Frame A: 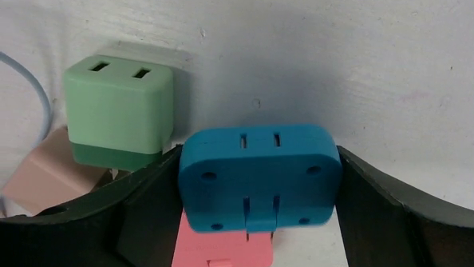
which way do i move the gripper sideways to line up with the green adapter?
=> left
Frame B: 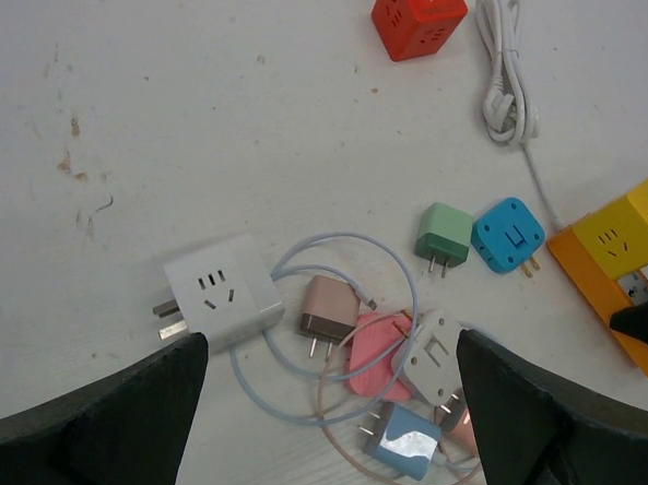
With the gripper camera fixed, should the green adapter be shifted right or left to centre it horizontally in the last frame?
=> left
